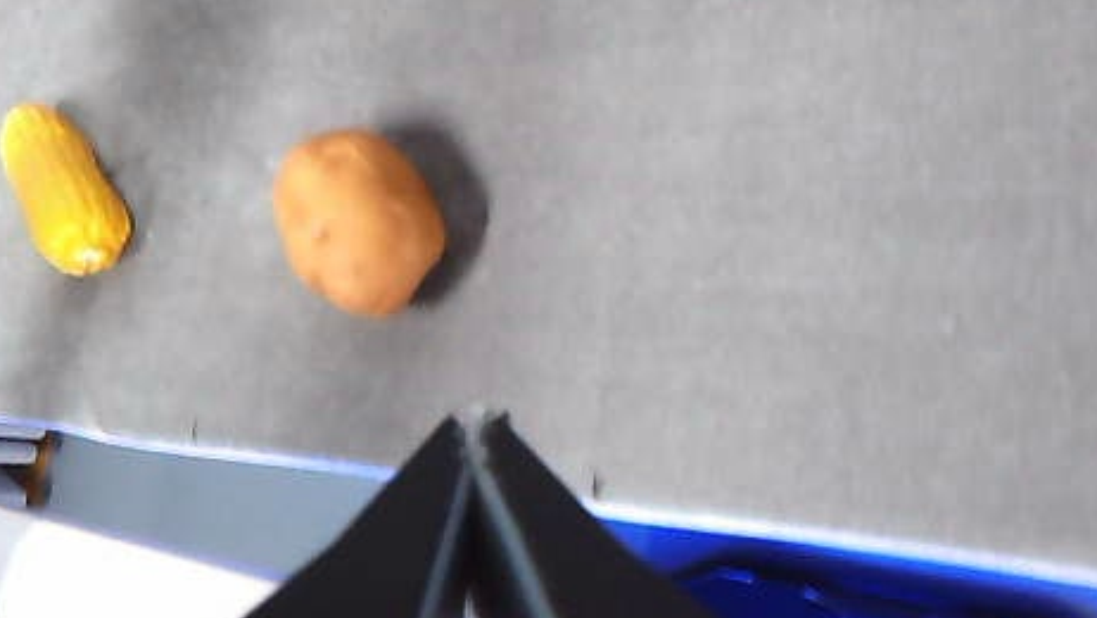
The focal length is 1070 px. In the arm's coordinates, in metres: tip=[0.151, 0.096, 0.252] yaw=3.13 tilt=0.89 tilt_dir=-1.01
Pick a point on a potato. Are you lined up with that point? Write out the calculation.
Potato: pixel (359, 219)
Spot straight below the gripper: (948, 577)
Error right in the picture ≈ -0.188 m
Error up in the picture ≈ 0.133 m
Picture right, in the arm's axes = (cos(yaw), sin(yaw)) = (cos(3.13), sin(3.13)) = (-1.000, 0.012)
Picture up, in the arm's axes = (-sin(yaw), cos(yaw)) = (-0.012, -1.000)
Move = error right × picture right + error up × picture up = -0.188 × (-1.000, 0.012) + 0.133 × (-0.012, -1.000) = (0.186, -0.135) m
Goal = tip + move = (0.151, 0.096) + (0.186, -0.135) = (0.337, -0.039) m
Length of the move = √(0.186² + (-0.135)²) = 0.230 m
Lined up (within 0.02 m)? 0.230 ≥ 0.02, so no
